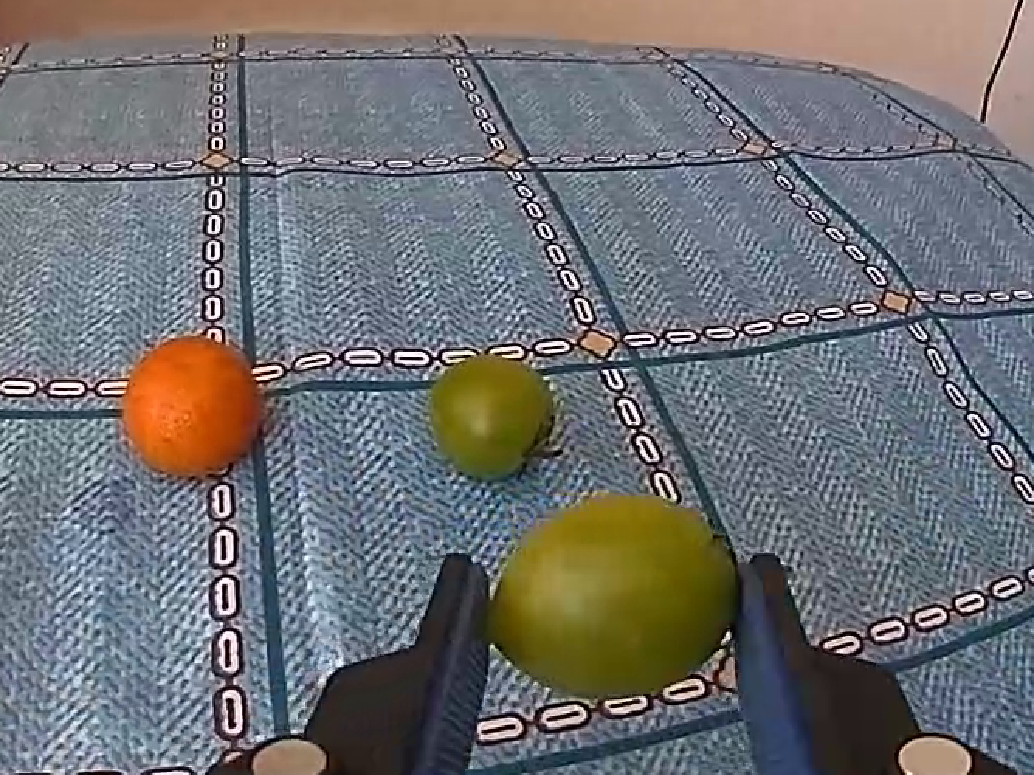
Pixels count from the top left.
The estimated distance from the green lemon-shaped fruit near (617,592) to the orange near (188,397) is 0.166 meters.
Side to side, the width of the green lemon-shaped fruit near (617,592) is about 0.030 meters.
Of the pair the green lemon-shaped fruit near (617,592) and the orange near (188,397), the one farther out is the orange.
